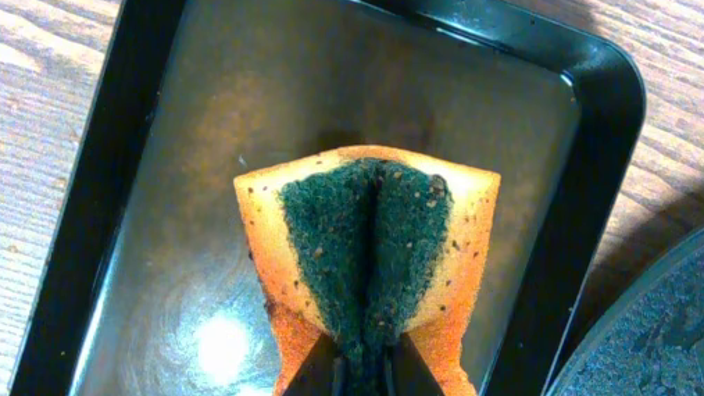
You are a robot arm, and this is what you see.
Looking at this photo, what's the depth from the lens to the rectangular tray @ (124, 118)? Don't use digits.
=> seventeen centimetres
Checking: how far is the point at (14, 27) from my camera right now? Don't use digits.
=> eighteen centimetres
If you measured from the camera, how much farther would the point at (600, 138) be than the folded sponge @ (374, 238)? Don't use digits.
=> nine centimetres
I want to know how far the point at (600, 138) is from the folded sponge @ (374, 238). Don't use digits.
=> fourteen centimetres
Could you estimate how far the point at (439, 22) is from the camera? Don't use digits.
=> nineteen centimetres
